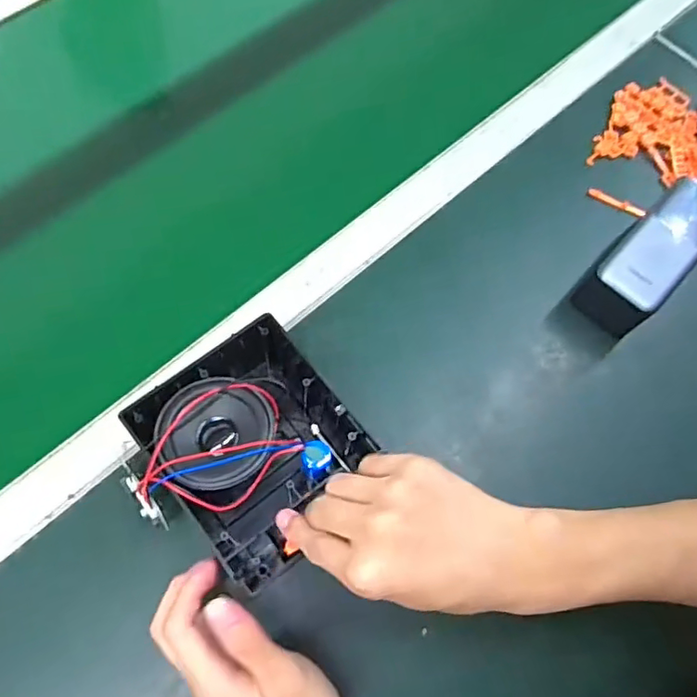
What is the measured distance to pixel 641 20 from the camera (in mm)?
629

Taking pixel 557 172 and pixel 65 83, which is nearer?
pixel 557 172

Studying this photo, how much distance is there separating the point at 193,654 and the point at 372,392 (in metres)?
0.231

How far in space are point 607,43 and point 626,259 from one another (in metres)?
0.289

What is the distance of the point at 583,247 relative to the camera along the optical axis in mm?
509

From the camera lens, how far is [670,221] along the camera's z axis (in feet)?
1.517

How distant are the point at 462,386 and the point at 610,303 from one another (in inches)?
5.05

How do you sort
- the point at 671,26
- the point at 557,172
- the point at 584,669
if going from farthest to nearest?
the point at 671,26 → the point at 557,172 → the point at 584,669

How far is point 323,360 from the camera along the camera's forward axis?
17.91 inches

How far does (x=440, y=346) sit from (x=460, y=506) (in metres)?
0.198

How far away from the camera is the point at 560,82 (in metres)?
0.593

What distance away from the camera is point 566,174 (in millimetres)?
545

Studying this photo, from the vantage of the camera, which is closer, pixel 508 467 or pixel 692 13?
pixel 508 467

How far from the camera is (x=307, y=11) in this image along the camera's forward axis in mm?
671

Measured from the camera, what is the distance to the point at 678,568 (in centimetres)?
30.0

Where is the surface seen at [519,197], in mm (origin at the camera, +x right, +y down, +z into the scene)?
(150, -132, 521)

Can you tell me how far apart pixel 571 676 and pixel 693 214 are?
359 millimetres

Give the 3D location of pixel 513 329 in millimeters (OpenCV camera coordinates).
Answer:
(133, -15, 472)

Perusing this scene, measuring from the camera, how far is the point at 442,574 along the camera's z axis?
27.0 cm

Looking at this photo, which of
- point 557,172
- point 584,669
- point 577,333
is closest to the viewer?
point 584,669

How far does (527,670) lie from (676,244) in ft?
1.118

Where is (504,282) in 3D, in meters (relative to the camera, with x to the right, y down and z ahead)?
(0.130, -0.054, 0.489)

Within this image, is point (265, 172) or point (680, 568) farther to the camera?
point (265, 172)
